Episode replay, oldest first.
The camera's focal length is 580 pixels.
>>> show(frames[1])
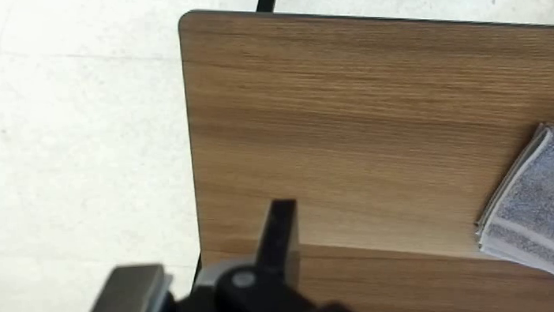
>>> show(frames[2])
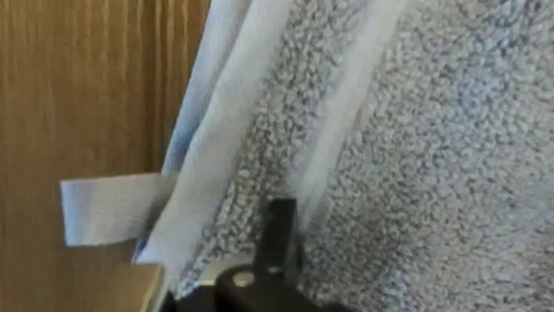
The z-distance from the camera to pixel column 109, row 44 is 168 mm.
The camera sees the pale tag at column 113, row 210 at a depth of 171 mm.
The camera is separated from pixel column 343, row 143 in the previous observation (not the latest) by 680 mm.
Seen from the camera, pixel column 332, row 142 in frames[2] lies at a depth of 162 mm.
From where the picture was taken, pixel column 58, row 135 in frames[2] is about 172 mm away.
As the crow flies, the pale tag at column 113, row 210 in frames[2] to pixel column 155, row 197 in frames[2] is 12 mm.
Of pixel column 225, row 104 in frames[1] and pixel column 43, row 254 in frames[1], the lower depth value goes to pixel column 225, row 104 in frames[1].
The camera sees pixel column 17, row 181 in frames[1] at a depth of 1773 mm.
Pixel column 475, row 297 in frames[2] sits 162 mm from the camera.
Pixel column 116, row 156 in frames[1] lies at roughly 1657 mm from the camera.
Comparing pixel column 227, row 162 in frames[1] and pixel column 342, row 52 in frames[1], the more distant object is pixel column 227, row 162 in frames[1].
